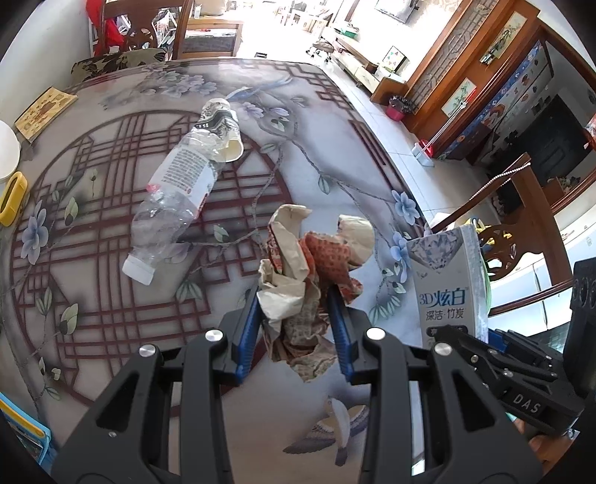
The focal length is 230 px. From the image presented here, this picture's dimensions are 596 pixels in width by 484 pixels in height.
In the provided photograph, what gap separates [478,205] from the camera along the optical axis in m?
1.98

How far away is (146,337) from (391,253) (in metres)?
0.31

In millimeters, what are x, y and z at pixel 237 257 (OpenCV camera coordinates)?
(-60, 24, 230)

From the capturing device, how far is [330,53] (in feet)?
8.05

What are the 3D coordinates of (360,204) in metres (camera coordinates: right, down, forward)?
(0.090, -0.041, 0.314)

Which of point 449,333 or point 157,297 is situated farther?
point 157,297

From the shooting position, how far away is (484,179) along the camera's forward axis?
2.46 metres

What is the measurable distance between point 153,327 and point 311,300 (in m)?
0.17

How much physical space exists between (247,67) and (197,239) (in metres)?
0.44

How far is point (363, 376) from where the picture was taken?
63 mm

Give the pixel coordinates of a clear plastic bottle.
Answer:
(168, 208)

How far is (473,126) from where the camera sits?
163.9cm

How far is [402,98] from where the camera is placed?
2010 millimetres

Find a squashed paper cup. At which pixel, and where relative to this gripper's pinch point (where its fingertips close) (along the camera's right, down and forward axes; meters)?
(223, 130), offset (-0.085, -0.155, 0.109)

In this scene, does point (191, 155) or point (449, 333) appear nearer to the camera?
point (449, 333)

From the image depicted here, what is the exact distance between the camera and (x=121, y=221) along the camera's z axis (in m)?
0.20

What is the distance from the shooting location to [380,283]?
266mm

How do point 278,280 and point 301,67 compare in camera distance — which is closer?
point 278,280

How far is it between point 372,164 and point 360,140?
0.196ft

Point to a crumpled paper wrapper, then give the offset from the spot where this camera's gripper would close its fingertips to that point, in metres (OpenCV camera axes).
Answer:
(309,267), offset (0.006, -0.020, -0.029)
